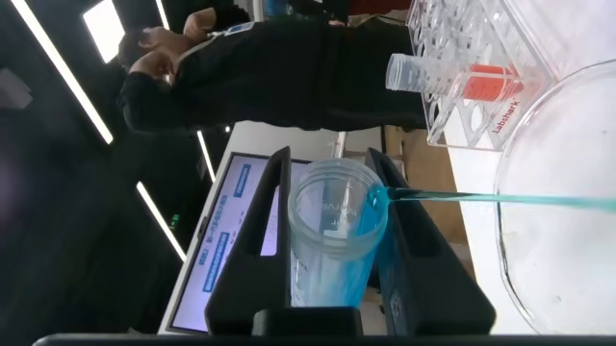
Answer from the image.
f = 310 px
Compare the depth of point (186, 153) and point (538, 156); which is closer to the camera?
Point (538, 156).

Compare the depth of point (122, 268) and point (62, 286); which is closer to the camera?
Point (62, 286).

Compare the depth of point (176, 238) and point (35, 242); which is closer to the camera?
Point (35, 242).

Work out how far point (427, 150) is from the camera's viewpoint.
Roughly 2.55 m from the viewpoint.

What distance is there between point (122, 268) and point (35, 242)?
I get 1.23 m.

